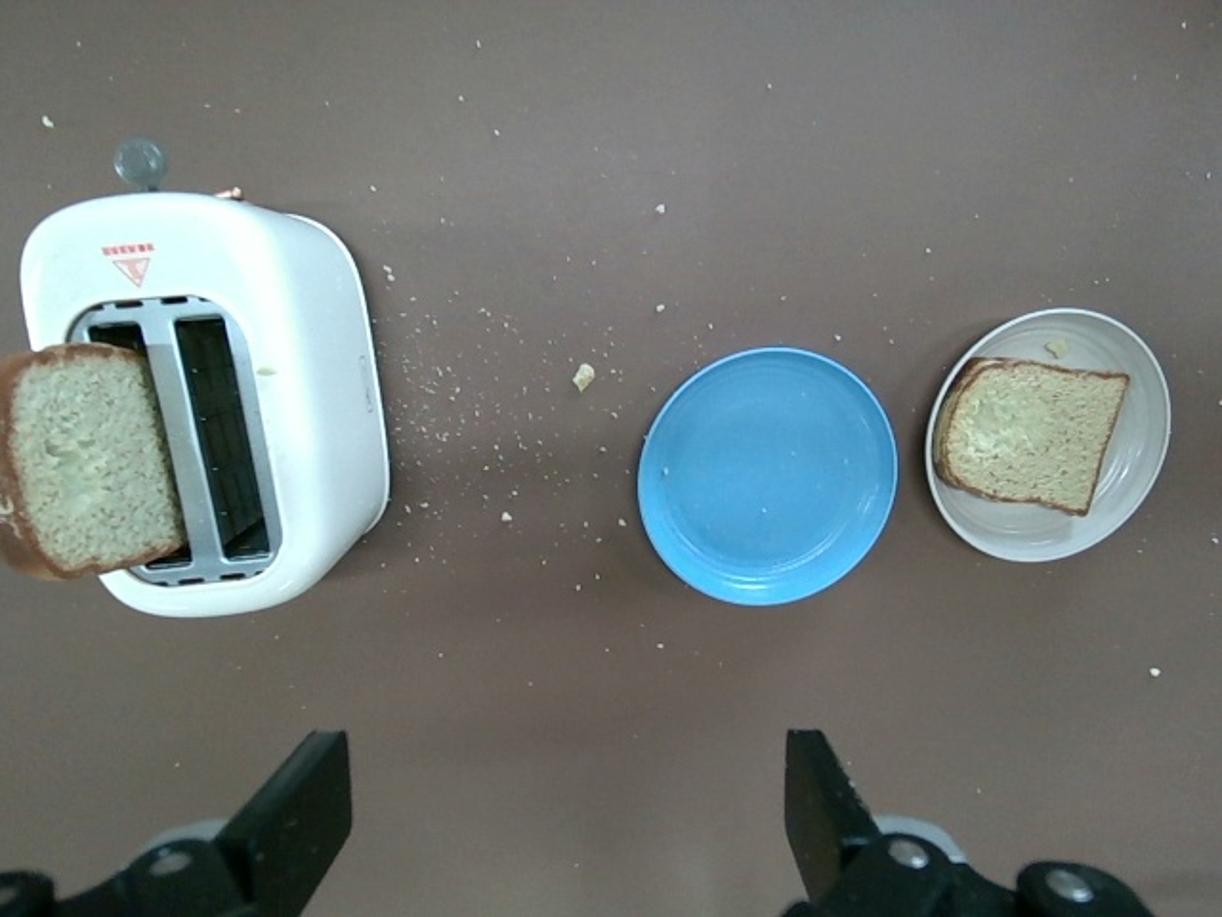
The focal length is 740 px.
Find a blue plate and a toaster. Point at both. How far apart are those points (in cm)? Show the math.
Blue plate: pixel (766, 482), depth ~ 57.2 cm
Toaster: pixel (239, 297), depth ~ 36.5 cm
Gap in the image plane ~ 31.8 cm
Depth gap = 57.2 - 36.5 = 20.7 cm
Distance = sqrt(gap in the image plane**2 + depth gap**2) = sqrt(31.8**2 + 20.7**2) = 37.9 cm
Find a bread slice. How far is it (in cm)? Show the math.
Pixel: (86, 478)
Opposite edges: (58, 347), (97, 571)
Size in pixels = sqrt((97 - 58)**2 + (571 - 347)**2) = 227 px
Physical size ~ 10.2 cm
Depth = focal length * physical size / size in pixels = 740 * 10.2 / 227 = 33.3 cm
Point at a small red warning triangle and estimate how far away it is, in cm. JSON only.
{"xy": [134, 268], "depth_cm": 35.7}
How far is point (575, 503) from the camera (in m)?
0.569
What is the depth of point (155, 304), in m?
0.365
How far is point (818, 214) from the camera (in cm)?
53.8
